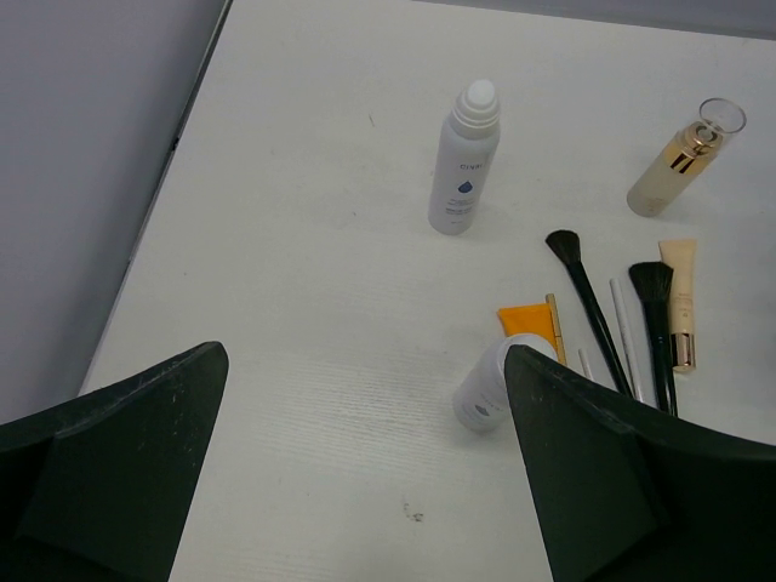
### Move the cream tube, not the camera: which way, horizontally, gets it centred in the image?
left

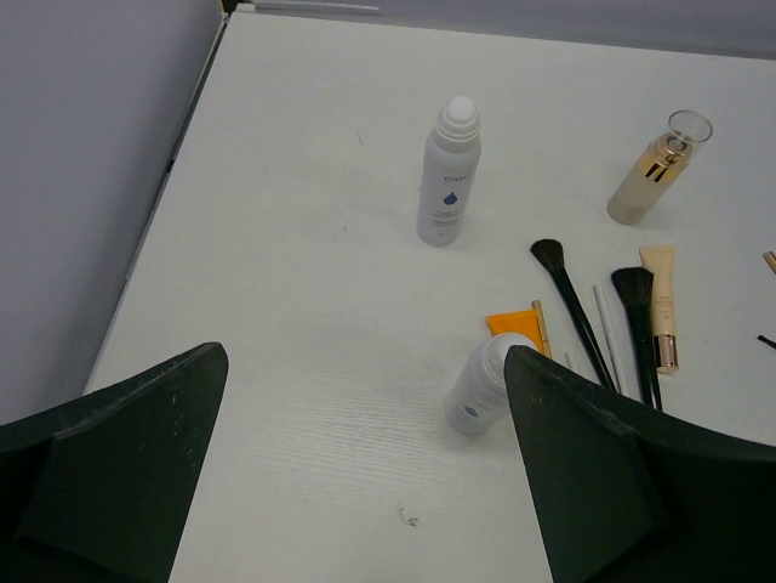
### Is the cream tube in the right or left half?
right

